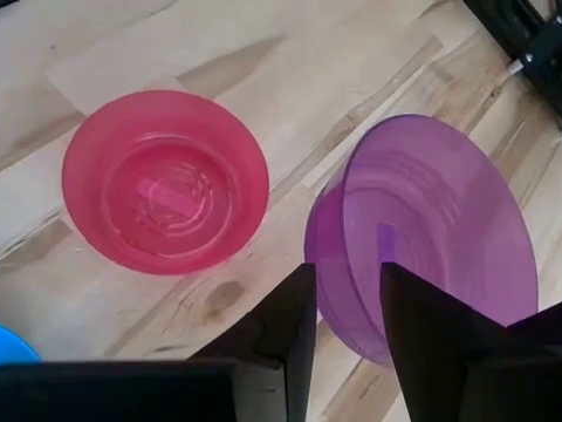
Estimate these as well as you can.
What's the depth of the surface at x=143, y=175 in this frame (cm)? 27.6 centimetres.
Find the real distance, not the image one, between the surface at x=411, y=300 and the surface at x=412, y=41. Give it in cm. 39.6 centimetres.
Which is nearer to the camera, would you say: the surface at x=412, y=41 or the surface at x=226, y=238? The surface at x=226, y=238.
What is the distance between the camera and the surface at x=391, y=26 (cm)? 39.5 centimetres.
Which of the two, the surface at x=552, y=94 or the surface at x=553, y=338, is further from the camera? The surface at x=552, y=94.
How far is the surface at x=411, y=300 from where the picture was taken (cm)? 7.8 centimetres.
